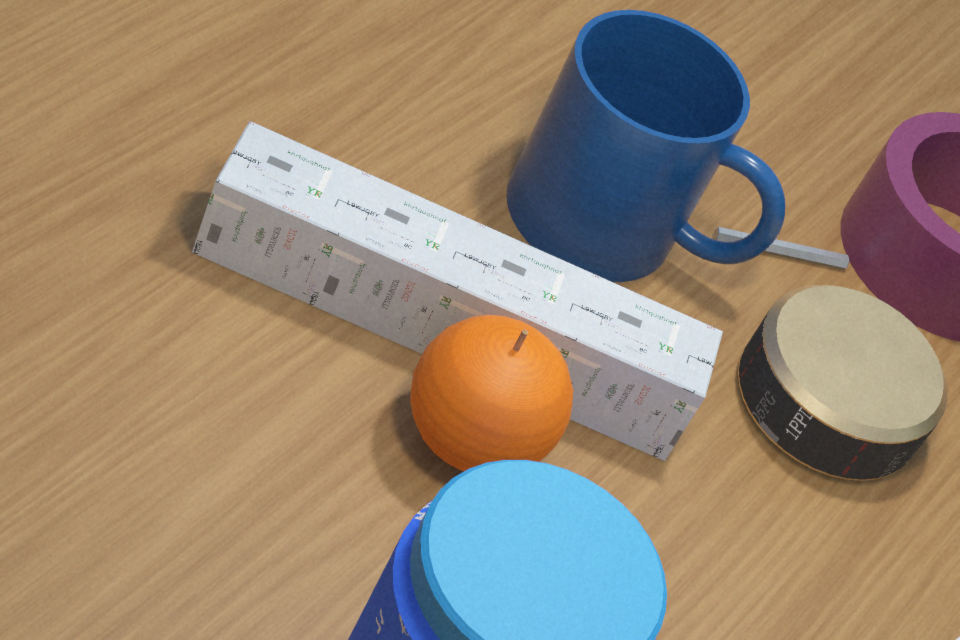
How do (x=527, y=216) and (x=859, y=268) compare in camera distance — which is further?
(x=859, y=268)

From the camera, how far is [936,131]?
100.1 centimetres

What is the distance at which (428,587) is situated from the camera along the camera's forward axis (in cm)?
64.6

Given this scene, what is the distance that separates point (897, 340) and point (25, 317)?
0.366m

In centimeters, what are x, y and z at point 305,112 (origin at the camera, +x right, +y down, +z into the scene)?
(-7.7, -9.1, 94.3)

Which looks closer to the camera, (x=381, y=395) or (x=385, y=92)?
(x=381, y=395)

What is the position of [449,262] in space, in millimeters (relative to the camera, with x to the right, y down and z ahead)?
(-12, -23, 848)

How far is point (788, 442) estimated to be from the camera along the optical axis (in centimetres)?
89.3

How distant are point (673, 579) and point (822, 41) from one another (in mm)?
373

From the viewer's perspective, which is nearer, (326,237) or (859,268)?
(326,237)

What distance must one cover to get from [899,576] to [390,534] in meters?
0.218

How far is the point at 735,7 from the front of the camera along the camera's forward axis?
1.096 meters

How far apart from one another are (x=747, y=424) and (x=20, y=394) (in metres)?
0.305

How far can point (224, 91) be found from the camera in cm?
93.5

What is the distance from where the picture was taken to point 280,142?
86.1 cm

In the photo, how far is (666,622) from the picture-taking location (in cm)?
82.3

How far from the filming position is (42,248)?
84.4 centimetres

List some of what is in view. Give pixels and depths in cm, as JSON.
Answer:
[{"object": "box", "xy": [449, 279], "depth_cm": 84.2}]
